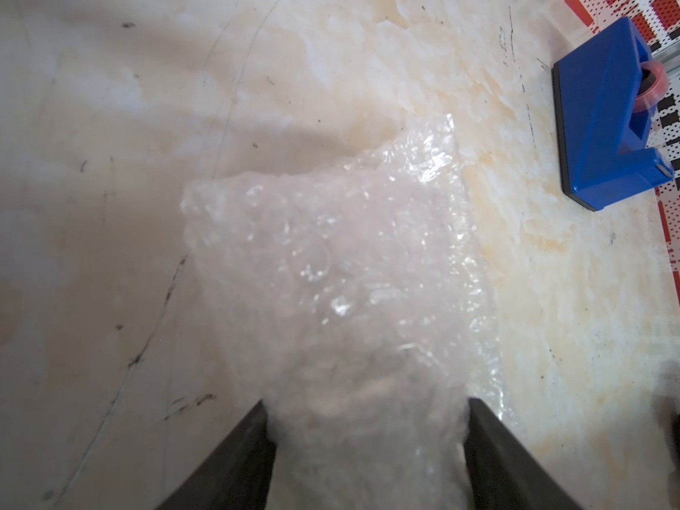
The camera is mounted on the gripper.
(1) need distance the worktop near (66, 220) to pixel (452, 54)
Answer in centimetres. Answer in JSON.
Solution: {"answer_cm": 24.3}
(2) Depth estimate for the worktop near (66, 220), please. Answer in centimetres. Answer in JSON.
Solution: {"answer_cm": 9.9}
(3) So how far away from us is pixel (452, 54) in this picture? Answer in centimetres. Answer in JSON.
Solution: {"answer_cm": 20.8}
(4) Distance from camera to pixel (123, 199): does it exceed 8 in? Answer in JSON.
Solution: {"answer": false}
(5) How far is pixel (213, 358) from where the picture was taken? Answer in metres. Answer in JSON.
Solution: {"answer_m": 0.109}
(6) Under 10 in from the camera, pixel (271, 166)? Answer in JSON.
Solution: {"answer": true}
